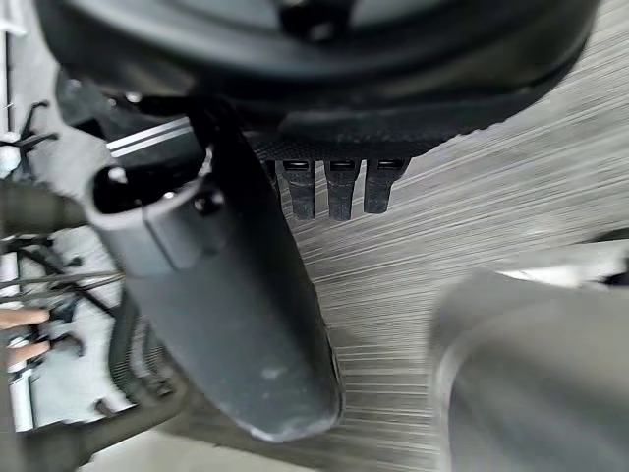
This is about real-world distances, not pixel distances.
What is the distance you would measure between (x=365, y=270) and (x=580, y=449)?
0.596 metres

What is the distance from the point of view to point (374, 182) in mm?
138

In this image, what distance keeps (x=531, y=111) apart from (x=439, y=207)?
220mm

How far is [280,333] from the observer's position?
0.065 metres

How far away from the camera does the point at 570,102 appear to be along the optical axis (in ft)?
1.579

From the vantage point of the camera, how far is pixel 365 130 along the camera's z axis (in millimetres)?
61

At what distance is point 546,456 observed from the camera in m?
0.095

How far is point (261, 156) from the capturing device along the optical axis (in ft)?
0.284

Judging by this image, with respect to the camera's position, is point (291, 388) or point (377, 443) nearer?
point (291, 388)

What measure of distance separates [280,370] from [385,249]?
612 millimetres

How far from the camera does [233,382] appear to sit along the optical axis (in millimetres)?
67

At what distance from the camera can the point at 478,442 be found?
11.3cm

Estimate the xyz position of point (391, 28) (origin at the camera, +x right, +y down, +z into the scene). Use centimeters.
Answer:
(1.0, -2.9, 4.0)

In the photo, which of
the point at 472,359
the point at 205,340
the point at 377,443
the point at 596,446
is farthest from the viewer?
the point at 377,443

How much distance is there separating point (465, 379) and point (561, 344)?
4.0 cm

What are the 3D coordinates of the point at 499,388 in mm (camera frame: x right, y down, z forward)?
(73, 60, 118)

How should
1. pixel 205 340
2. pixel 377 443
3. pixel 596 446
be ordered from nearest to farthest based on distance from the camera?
pixel 205 340 → pixel 596 446 → pixel 377 443

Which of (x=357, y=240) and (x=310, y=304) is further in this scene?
(x=357, y=240)

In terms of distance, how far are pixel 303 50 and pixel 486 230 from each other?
1.962 ft

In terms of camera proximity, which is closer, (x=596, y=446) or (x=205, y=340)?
(x=205, y=340)

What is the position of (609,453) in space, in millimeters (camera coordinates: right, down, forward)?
(88, 64, 84)

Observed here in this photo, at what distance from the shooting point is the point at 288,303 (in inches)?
2.58

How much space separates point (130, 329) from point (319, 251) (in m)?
0.429
